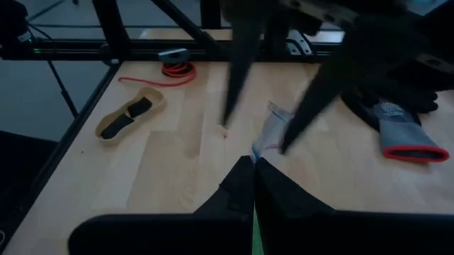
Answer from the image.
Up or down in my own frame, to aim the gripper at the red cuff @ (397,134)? Down.
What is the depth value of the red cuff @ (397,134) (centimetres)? Roughly 35.8 cm.
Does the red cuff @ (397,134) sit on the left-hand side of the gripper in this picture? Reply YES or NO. NO.
